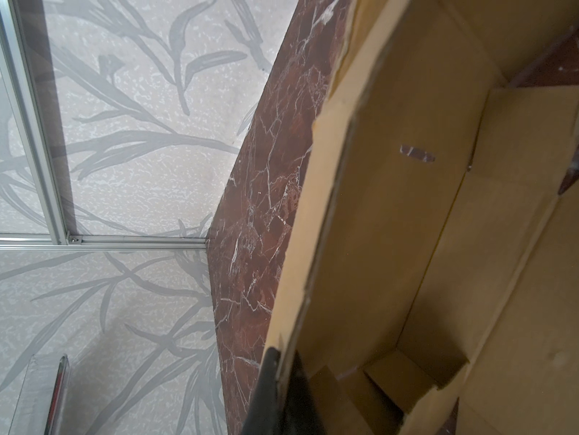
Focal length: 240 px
Please determine how far apart the spot at (85, 311) and the spot at (129, 102) are. I need it in cm. The spot at (85, 311) and the spot at (129, 102) sit about 51.6cm from each other.
depth from camera for the spot at (85, 311)
I need it in cm. The camera depth at the spot at (85, 311) is 61.9cm.
Is the spot at (129, 102) less than 30cm out from the lens? Return a boolean. false
how far away is the spot at (32, 230) from the spot at (545, 165)
I need it in cm. The 3D distance between the spot at (545, 165) and the spot at (32, 230) comes to 96.2cm.
If I'm looking through this camera, how far away is the spot at (501, 103) in cm? The distance between the lens and the spot at (501, 103) is 16.8cm.
